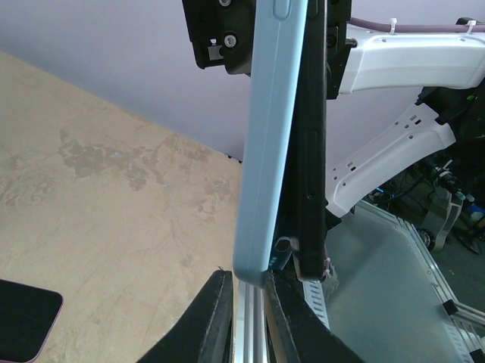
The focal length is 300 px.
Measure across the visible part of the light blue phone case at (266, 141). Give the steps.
Physical size ≈ 1.1 cm
Endpoints: (245, 139), (287, 143)
Size in the image = √((287 - 245)² + (143 - 139)²) = 42 px
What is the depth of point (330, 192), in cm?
45.0
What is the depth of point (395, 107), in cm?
71.4
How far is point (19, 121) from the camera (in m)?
0.475
